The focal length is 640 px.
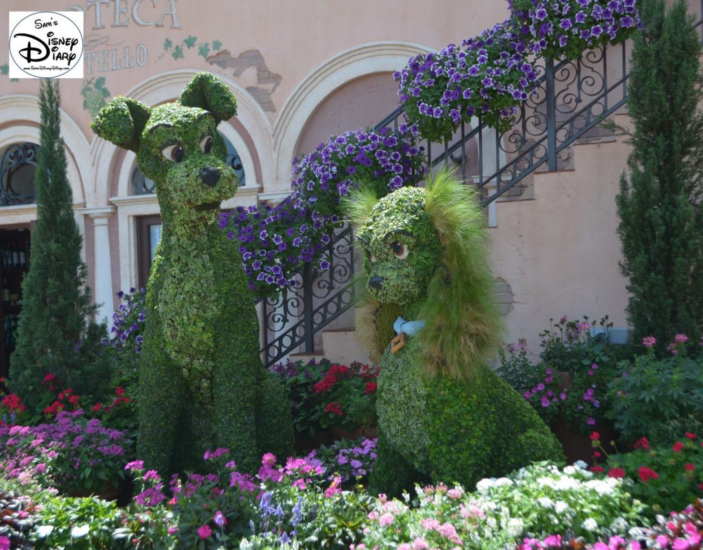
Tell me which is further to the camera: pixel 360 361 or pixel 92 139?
pixel 92 139

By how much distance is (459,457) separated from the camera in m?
2.61

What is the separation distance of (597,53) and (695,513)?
15.7 feet

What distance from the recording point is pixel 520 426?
2820 millimetres

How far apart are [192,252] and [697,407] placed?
258 cm

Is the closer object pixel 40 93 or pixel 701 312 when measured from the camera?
pixel 701 312

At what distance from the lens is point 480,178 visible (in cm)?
504

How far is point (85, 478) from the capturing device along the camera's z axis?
11.1 ft

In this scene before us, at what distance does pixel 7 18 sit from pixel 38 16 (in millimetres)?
617

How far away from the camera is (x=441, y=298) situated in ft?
8.87

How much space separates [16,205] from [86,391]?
4315 millimetres

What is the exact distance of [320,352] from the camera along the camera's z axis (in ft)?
18.0

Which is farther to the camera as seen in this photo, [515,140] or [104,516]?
[515,140]

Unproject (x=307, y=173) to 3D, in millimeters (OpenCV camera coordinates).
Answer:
(-358, -818, 5156)

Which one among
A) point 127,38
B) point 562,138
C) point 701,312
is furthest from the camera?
point 127,38

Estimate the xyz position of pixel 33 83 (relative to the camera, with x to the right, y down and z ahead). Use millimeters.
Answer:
(-3885, -2348, 7812)

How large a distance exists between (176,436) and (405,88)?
3.09 meters

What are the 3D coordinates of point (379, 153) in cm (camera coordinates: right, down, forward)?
(22, -94, 494)

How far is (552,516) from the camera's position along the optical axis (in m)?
2.21

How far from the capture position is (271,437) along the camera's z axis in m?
3.31

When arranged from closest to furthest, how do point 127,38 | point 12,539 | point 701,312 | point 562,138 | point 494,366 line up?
point 12,539 < point 701,312 < point 494,366 < point 562,138 < point 127,38

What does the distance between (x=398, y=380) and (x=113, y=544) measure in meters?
1.35

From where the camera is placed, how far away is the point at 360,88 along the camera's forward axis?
6660 millimetres
